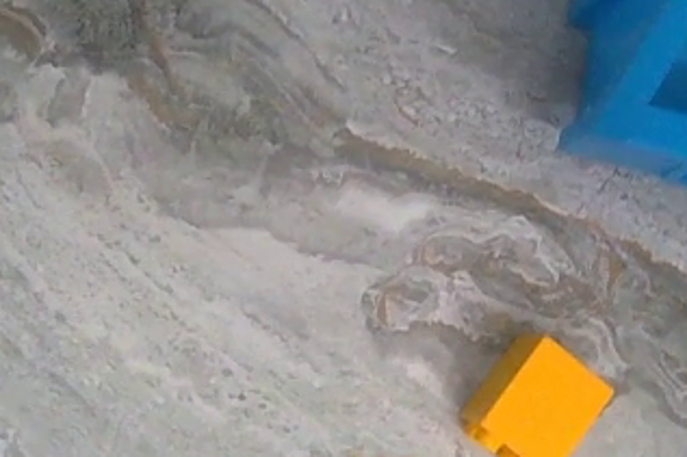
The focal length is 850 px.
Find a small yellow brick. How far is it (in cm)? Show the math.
Position in the image: (540, 401)
Opposite edges: (490, 373), (580, 440)
Size in pixels = sqrt((580 - 490)**2 + (440 - 373)**2) = 112 px
Real size ~ 3.9 cm
Distance from the camera = focal length * real size / size in pixels = 850 * 3.9 / 112 = 29.6 cm
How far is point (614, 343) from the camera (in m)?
0.328
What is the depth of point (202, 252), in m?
0.312
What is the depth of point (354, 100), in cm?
32.6
